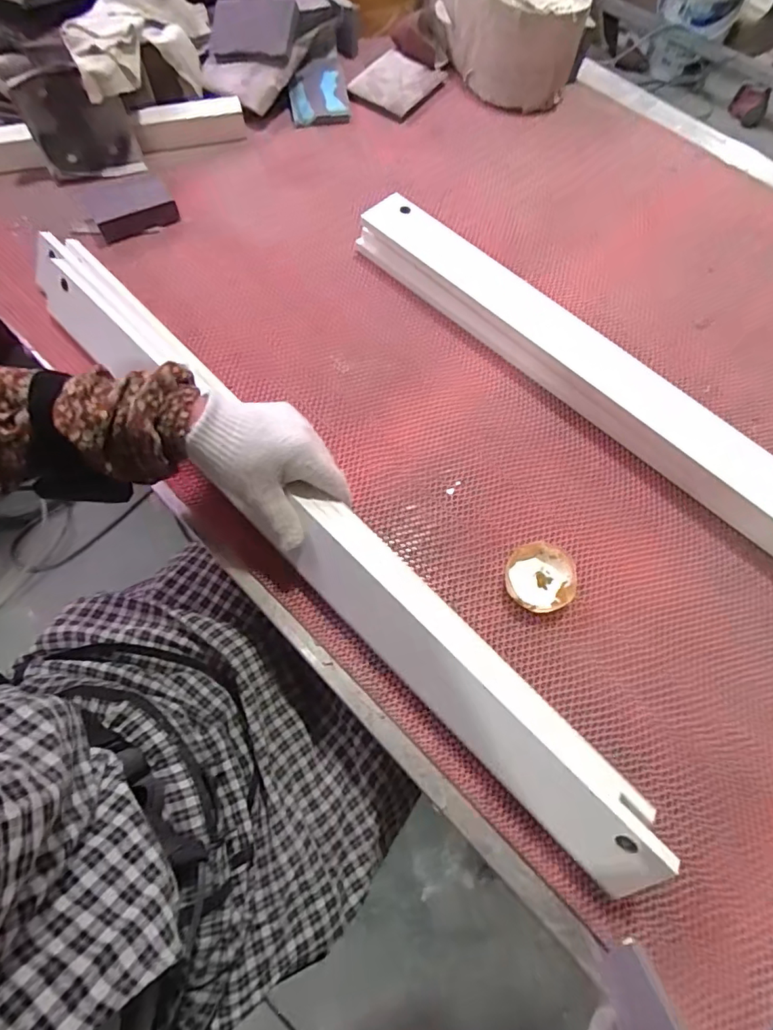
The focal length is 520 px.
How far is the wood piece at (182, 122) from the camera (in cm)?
71.3
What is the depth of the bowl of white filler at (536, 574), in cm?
49.1
